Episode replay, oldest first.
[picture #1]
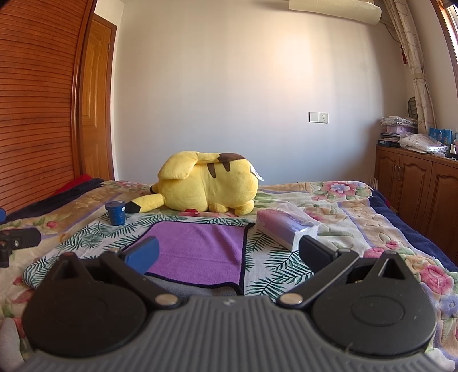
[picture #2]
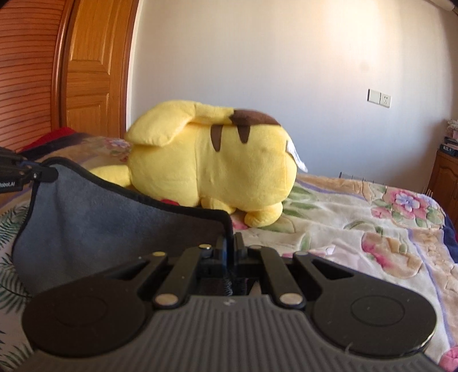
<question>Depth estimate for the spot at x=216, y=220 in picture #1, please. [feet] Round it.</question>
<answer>Depth: 2 feet.</answer>
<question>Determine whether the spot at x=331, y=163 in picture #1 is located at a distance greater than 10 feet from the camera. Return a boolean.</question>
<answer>false</answer>
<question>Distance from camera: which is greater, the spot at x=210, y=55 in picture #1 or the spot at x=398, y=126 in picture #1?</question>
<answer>The more distant is the spot at x=210, y=55 in picture #1.</answer>
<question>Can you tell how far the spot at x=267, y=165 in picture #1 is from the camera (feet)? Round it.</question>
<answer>It's 6 feet away.</answer>
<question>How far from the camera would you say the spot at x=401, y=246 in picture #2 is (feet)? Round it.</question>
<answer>The depth is 1 foot.</answer>
